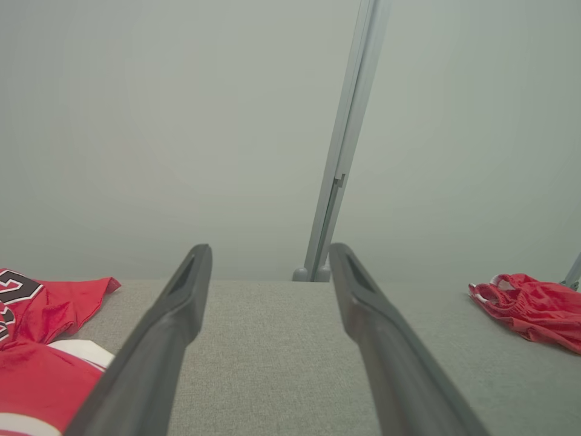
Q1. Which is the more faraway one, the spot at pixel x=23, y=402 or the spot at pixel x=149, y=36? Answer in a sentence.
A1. The spot at pixel x=149, y=36, it's more distant.

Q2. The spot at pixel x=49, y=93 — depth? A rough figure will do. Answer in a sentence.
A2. I'd estimate 521 mm.

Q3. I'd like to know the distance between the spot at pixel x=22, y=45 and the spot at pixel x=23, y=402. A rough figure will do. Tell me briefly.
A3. Somewhere around 596 mm.

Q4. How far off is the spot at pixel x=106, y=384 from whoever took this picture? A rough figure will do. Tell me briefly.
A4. 57 mm from the camera.

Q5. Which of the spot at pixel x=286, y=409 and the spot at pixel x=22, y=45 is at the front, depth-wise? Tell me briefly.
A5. Should be the spot at pixel x=286, y=409.

